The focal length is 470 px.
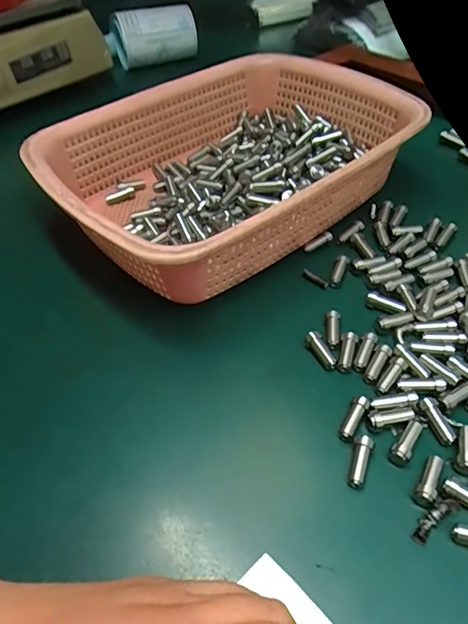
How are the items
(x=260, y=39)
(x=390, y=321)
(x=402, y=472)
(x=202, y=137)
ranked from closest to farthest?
(x=402, y=472), (x=390, y=321), (x=202, y=137), (x=260, y=39)

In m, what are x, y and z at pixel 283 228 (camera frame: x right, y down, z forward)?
(0.035, -0.059, 0.338)

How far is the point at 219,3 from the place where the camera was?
39.60 inches

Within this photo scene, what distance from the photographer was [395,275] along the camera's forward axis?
35.3 cm

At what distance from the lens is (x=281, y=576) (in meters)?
0.223

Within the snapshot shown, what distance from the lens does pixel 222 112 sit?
0.492 meters

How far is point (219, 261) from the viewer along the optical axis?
313mm

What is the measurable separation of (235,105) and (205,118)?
4.2 centimetres

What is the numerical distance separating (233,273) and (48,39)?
1.413 ft

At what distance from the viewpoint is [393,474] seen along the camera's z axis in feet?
0.838

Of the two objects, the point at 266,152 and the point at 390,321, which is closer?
the point at 390,321

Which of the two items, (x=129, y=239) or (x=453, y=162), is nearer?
(x=129, y=239)

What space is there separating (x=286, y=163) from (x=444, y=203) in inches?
5.83

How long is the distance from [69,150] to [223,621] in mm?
370

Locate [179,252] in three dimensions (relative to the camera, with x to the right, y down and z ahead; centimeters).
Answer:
(-3.2, -3.5, 27.5)

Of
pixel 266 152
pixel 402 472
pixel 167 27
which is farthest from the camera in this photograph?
pixel 167 27

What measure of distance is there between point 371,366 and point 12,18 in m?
0.557

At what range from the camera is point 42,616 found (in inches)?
6.45

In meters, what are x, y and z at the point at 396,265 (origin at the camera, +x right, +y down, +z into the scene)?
(0.123, -0.035, 0.360)

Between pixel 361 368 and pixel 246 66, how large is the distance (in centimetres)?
35.2

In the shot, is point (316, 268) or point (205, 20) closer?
point (316, 268)

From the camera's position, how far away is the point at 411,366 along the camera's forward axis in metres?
0.296

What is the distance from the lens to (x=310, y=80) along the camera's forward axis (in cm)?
47.4
